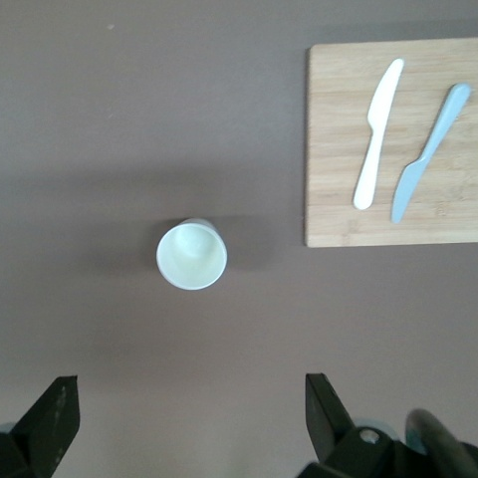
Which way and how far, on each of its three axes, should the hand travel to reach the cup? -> 1.7 centimeters to the left; 0.5 centimeters up; 30.9 centimeters forward
